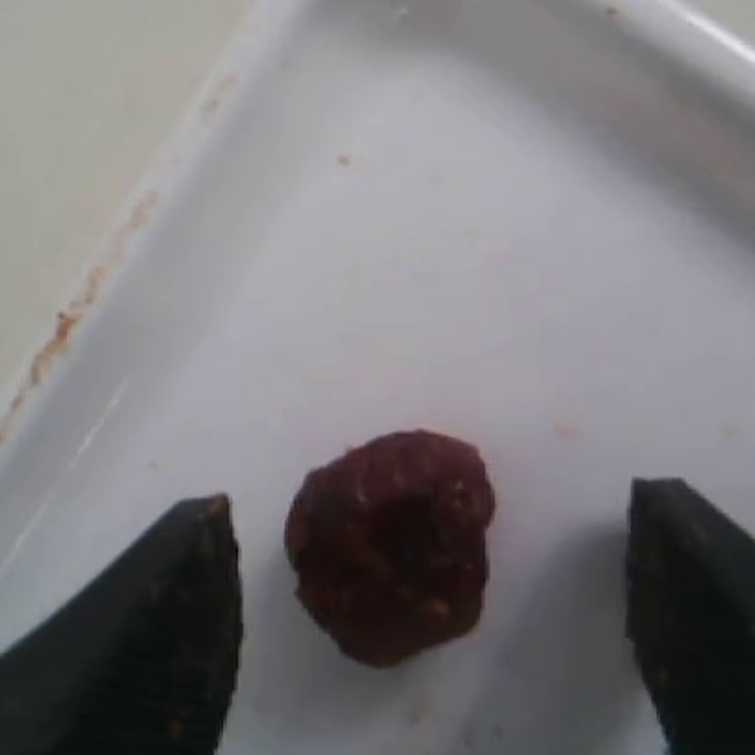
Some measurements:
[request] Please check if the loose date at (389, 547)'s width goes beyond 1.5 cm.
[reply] yes
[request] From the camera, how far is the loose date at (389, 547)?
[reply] around 11.6 cm
